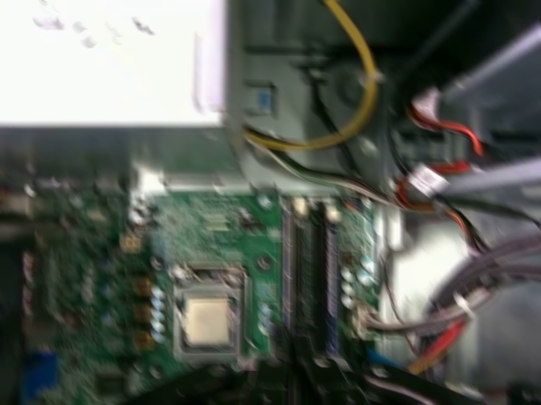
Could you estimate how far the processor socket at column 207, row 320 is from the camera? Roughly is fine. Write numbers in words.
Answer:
Two hundred twenty-seven millimetres
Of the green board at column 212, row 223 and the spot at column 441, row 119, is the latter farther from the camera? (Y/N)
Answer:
N
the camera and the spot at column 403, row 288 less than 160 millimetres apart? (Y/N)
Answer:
N
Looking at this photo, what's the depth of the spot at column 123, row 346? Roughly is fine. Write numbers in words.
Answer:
Two hundred thirty millimetres
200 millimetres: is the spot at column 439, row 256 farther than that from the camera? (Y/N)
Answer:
Y
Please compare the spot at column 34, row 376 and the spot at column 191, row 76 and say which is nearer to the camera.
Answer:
The spot at column 191, row 76
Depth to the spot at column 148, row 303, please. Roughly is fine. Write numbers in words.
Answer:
Two hundred thirty-one millimetres
